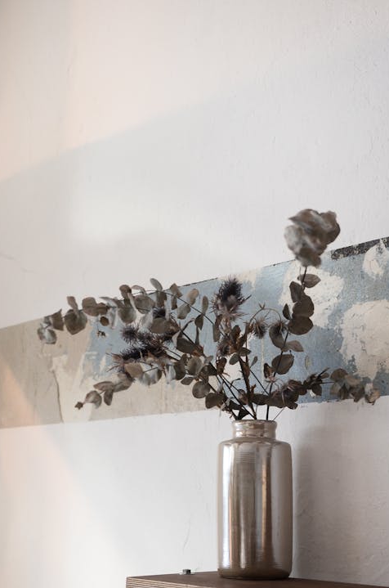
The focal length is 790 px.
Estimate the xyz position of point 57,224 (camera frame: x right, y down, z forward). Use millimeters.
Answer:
(-356, -181, 2043)

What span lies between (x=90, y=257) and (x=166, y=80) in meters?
0.46

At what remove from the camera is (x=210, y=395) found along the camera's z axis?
4.30 feet

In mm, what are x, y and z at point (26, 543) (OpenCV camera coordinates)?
(-412, 612, 1928)

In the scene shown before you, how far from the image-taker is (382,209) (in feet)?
4.37

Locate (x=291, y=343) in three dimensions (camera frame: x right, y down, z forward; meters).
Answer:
(0.16, 0.08, 1.26)

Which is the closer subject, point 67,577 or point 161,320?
point 161,320

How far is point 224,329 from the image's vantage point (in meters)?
1.36

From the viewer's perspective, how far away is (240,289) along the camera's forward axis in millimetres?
1455

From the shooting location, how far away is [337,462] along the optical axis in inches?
51.9

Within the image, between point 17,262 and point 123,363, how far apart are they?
93 cm

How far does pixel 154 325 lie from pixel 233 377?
0.30m

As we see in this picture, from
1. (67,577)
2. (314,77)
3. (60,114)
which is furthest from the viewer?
(60,114)

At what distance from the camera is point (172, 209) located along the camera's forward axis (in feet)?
5.68

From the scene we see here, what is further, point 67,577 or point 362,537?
point 67,577

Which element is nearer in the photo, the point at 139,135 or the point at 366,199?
the point at 366,199

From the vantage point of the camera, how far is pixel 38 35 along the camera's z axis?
2259 millimetres

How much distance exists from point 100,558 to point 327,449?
659mm

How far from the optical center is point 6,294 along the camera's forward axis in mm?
2177

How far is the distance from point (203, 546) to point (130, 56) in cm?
116

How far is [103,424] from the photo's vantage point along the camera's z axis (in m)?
1.78

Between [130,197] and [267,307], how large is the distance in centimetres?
54

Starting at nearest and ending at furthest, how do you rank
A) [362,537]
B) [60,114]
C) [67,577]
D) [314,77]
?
[362,537], [314,77], [67,577], [60,114]
